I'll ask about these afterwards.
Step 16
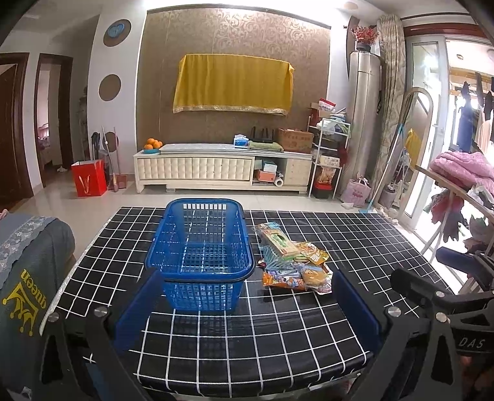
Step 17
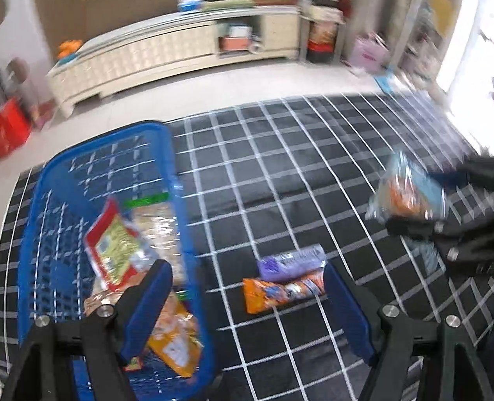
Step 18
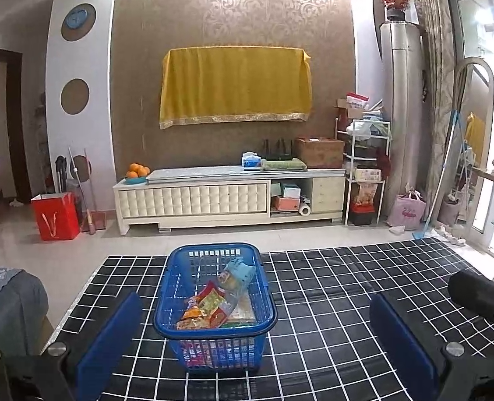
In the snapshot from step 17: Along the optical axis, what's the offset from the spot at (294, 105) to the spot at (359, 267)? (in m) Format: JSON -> {"estimate_m": -0.193}
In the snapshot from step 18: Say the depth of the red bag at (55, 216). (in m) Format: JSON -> {"estimate_m": 1.737}
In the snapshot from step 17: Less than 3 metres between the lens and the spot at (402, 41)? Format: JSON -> {"estimate": true}
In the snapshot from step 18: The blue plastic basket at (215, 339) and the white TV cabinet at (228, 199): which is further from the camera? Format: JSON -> {"estimate": "white TV cabinet"}
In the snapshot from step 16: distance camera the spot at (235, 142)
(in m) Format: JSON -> {"estimate_m": 1.840}
